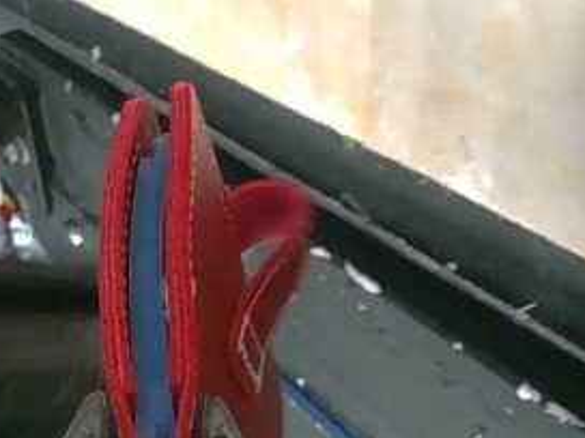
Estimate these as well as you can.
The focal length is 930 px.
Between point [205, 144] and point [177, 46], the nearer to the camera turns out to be point [205, 144].
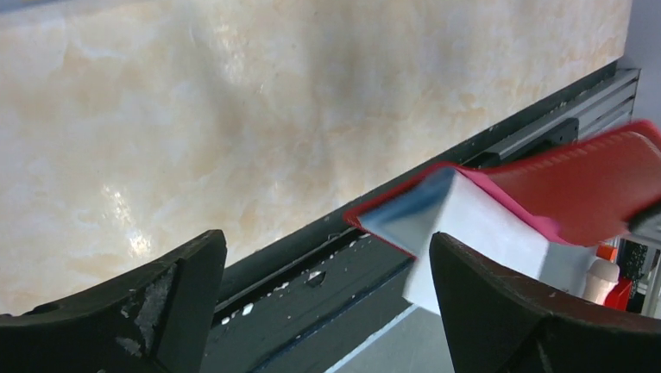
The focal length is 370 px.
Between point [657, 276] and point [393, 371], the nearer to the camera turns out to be point [393, 371].
